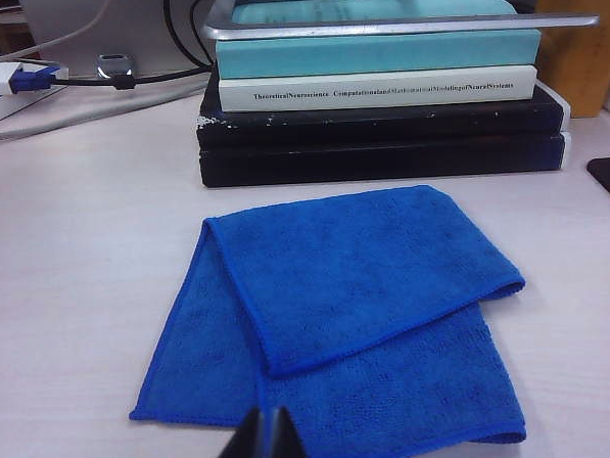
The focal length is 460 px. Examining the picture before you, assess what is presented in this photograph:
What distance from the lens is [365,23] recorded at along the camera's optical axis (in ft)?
1.21

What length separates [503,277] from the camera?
265mm

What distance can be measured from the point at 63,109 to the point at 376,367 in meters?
0.46

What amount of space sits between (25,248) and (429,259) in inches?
10.77

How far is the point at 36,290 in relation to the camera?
0.962ft

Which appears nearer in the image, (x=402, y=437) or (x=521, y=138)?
(x=402, y=437)

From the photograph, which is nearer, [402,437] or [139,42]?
[402,437]

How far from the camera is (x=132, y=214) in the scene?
0.35 meters

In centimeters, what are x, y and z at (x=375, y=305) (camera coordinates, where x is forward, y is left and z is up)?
(25.5, -3.9, -4.2)

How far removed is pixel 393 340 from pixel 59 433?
16.6 centimetres

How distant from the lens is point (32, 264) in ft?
1.03

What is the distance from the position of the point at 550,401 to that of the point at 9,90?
1.829 feet

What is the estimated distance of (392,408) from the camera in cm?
21.3

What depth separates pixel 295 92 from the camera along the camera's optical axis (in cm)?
37.0

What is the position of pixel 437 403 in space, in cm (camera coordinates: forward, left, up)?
(21.3, -6.1, -8.0)

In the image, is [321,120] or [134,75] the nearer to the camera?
[321,120]

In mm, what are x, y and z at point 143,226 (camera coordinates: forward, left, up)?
(343, 118, 2)

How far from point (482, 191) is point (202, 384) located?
25.5cm

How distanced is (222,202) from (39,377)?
17.2cm

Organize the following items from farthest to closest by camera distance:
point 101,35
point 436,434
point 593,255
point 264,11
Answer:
point 101,35 → point 264,11 → point 593,255 → point 436,434

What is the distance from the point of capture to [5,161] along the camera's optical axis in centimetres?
42.9

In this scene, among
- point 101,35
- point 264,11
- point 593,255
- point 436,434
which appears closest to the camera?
point 436,434

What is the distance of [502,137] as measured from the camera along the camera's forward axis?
372 millimetres
